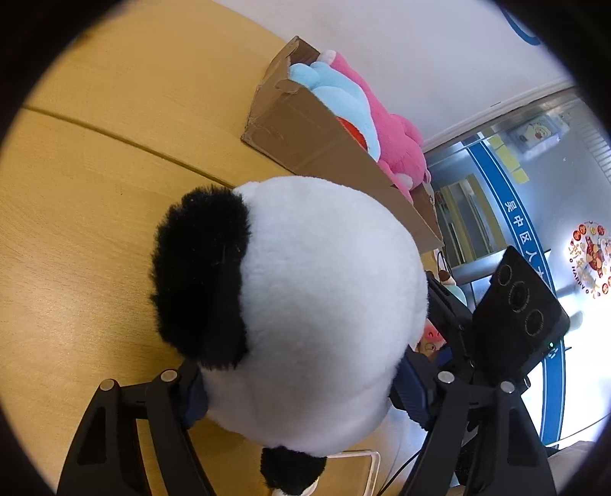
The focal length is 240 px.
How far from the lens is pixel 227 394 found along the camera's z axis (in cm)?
7.6

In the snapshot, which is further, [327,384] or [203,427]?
[203,427]

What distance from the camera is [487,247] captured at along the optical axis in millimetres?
759

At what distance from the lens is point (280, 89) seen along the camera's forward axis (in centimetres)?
15.9

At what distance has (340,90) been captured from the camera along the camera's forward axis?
0.210m

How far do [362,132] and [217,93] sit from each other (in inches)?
6.98

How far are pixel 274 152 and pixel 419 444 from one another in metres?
0.486

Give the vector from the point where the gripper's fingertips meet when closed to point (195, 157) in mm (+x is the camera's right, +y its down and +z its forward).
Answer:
(-94, -125, 37)

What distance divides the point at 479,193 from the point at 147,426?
121.8 cm

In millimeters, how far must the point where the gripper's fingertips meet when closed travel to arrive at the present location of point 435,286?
140

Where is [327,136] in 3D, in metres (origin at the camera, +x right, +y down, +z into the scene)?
(0.020, -0.124, 0.203)

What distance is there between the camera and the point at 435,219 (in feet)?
1.537

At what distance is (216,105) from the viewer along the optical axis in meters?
0.202

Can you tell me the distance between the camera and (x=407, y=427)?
0.871 feet

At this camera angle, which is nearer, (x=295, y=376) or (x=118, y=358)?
(x=295, y=376)

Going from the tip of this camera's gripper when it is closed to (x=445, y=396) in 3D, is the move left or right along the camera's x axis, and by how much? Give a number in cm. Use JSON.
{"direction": "right", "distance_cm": 4.8}

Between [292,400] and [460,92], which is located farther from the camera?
[460,92]

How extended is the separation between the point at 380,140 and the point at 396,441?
500mm

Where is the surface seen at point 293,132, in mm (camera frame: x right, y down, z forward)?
(-12, -126, 201)

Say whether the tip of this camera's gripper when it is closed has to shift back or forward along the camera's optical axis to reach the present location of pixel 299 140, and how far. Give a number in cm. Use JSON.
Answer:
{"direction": "forward", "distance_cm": 7.9}

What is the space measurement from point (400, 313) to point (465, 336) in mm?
125

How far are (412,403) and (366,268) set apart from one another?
0.056 meters

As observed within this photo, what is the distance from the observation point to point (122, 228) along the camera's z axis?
0.373ft

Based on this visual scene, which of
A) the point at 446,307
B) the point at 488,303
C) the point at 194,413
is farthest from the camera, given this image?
the point at 446,307

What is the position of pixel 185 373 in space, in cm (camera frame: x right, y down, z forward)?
(-4.8, 4.4, 7.8)

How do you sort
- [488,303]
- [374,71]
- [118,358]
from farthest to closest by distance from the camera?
1. [374,71]
2. [488,303]
3. [118,358]

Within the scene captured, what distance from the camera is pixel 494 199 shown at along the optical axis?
0.756 m
